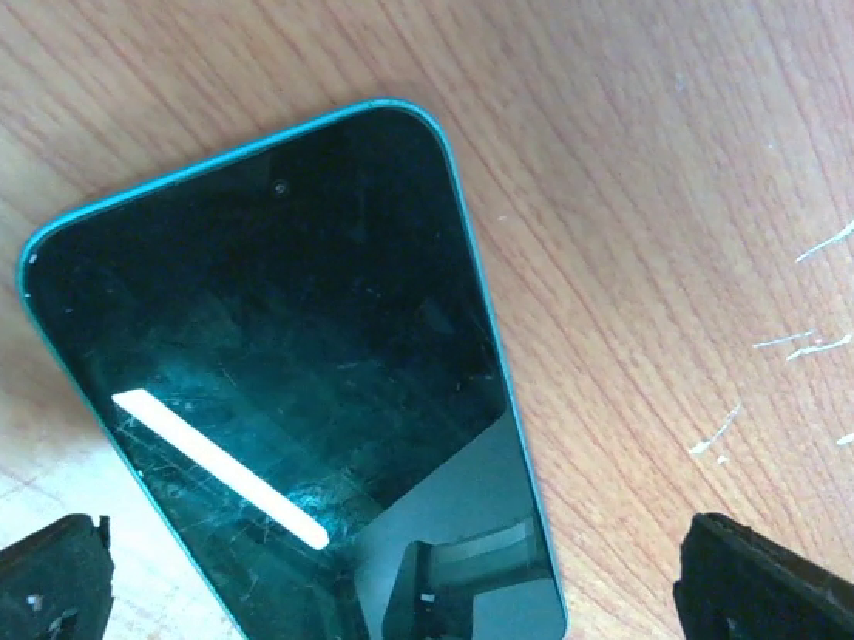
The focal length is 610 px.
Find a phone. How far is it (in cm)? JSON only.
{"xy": [267, 319], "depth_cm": 10.2}
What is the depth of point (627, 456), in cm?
15.1
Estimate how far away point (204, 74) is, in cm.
9.4
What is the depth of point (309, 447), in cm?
11.4
